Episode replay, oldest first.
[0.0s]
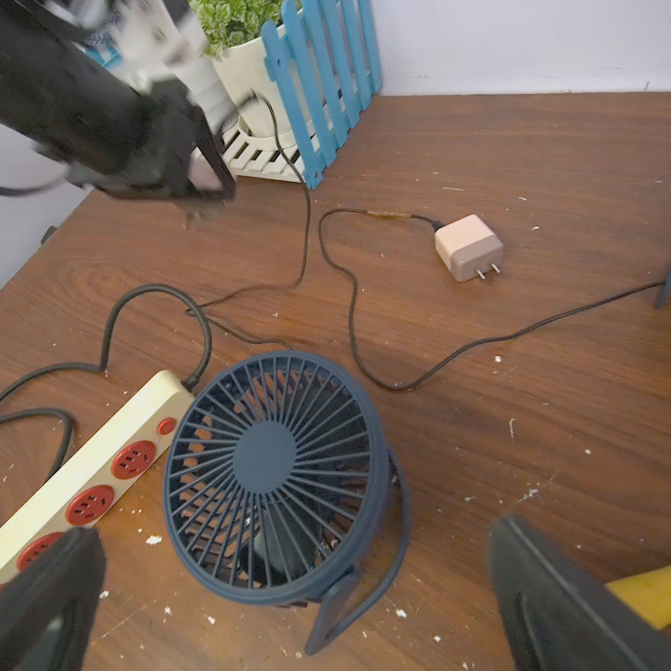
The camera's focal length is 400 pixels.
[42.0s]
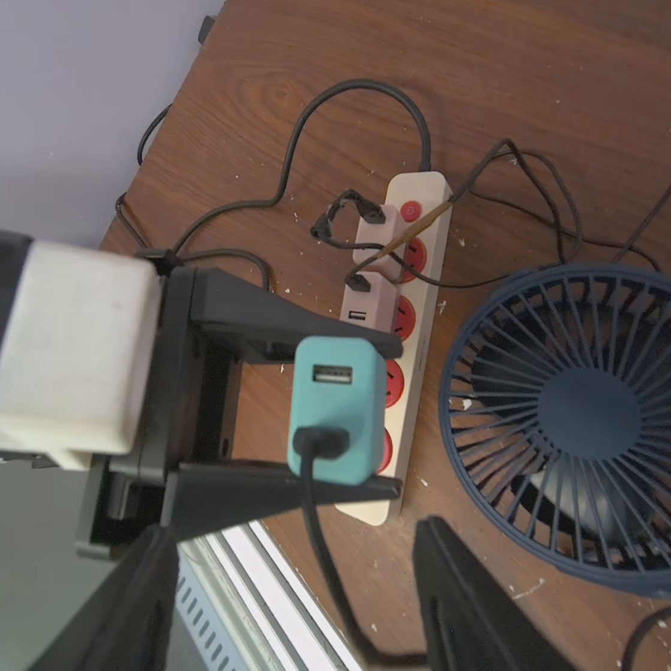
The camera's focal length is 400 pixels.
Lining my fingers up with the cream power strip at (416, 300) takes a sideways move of 9.4 cm to the right.
